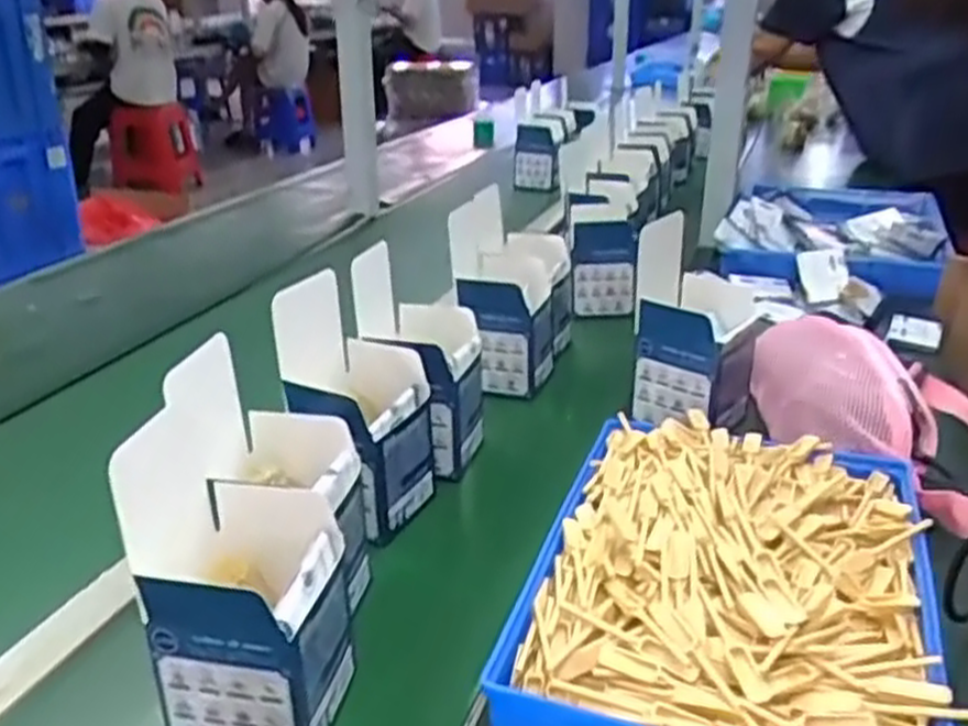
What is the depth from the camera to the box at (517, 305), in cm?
92.1
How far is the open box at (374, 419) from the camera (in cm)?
65.8
